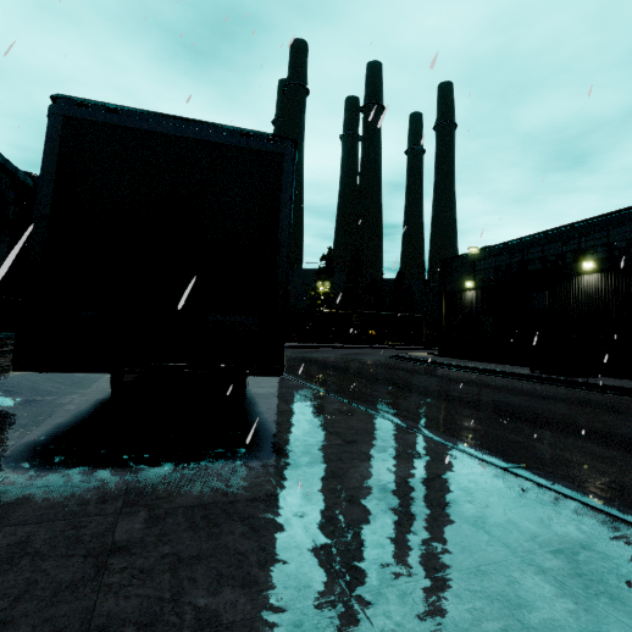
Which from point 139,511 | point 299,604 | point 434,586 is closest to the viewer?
point 299,604

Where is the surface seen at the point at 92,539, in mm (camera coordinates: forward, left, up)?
(2705, 1433, -1435)

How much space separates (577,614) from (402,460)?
2475 mm

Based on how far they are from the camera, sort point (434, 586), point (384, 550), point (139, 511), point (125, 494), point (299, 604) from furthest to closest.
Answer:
point (125, 494), point (139, 511), point (384, 550), point (434, 586), point (299, 604)

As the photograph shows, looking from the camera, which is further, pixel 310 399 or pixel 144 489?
pixel 310 399

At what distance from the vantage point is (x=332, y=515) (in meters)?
3.15

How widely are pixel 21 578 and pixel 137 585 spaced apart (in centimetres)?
63

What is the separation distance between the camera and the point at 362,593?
2.24m

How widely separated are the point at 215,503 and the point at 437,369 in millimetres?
20255

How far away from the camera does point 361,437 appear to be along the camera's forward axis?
551cm

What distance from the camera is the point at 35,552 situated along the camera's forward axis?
2551 millimetres

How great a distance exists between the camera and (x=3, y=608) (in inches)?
81.6

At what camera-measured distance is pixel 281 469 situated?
4.14 m

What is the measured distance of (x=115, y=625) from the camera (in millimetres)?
1975

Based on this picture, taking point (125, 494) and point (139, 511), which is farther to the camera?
point (125, 494)

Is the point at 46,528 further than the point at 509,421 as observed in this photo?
No

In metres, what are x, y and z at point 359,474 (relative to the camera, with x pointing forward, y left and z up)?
(4.08, -0.46, -1.59)

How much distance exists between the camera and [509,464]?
14.7 ft

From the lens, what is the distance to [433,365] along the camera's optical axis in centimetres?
2373

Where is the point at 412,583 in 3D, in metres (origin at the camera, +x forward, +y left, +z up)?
(2.33, -0.56, -1.52)

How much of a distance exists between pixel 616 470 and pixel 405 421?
2.91m

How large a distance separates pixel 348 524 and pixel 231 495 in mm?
1046

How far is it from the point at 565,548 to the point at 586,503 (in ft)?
3.27
